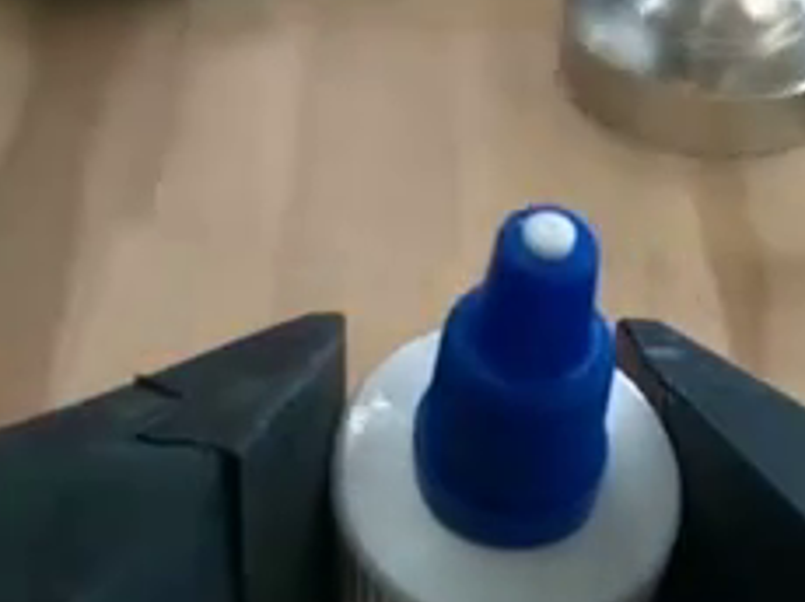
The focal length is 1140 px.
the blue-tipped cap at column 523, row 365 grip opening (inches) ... 0.5
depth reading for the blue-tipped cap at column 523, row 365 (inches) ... 2.9
